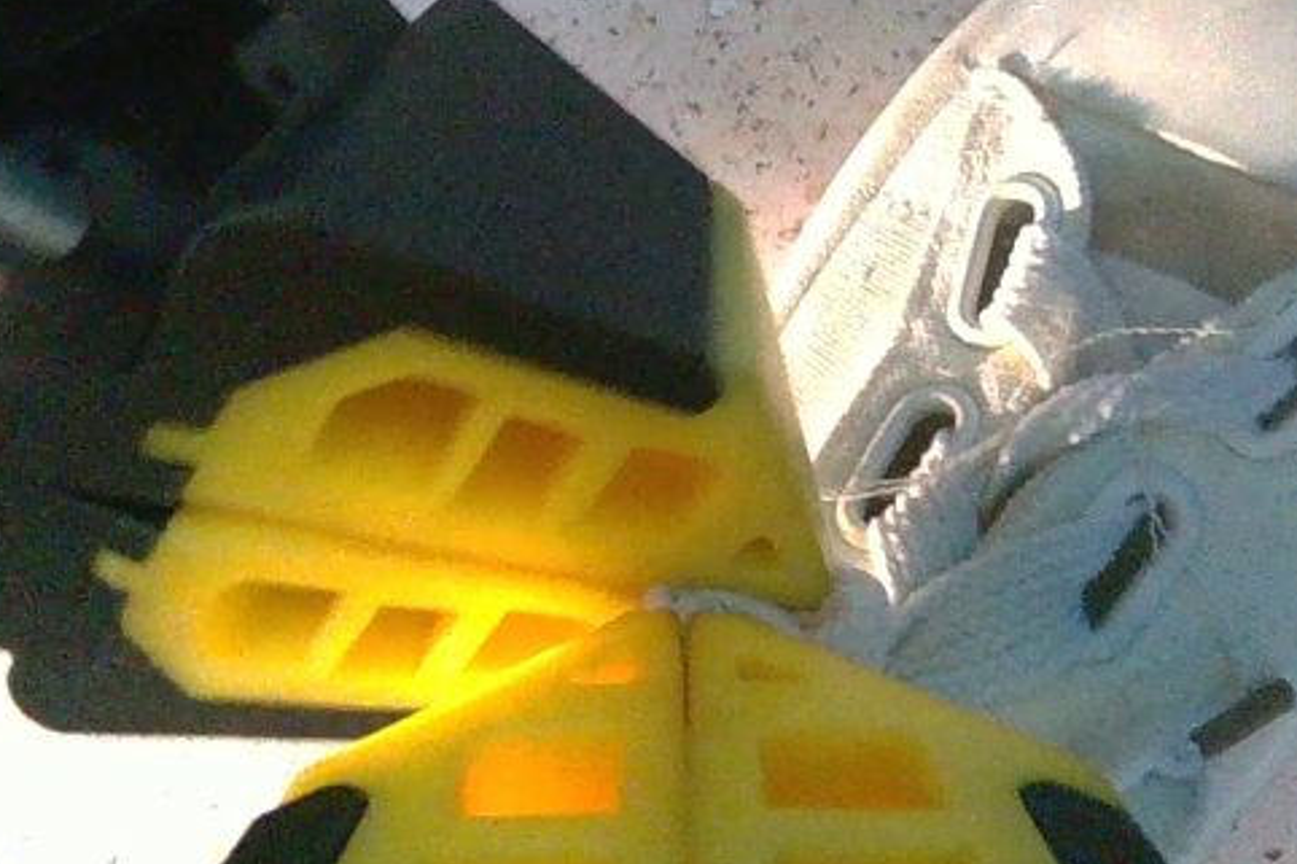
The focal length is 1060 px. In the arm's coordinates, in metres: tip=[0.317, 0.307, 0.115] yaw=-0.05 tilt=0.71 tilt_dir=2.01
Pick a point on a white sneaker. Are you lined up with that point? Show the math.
White sneaker: at (1158, 297)
Where the gripper would land if lowered vertically: (906, 556)
Gap right in the picture ≈ 0.042 m
Gap up in the picture ≈ 0.037 m
Picture right, in the arm's axes = (cos(yaw), sin(yaw)) = (cos(-0.05), sin(-0.05)) = (0.999, -0.050)
Picture up, in the arm's axes = (-sin(yaw), cos(yaw)) = (0.050, 0.999)
Move = gap right * picture right + gap up * picture up = 0.042 * (0.999, -0.050) + 0.037 * (0.050, 0.999) = (0.044, 0.035) m
Goal = tip + move = (0.317, 0.307) + (0.044, 0.035) = (0.361, 0.342) m
Distance to move = sqrt(0.044^2 + 0.035^2) = 0.056 m
Lined up (within 0.02 m)? 0.056 >= 0.02, so no
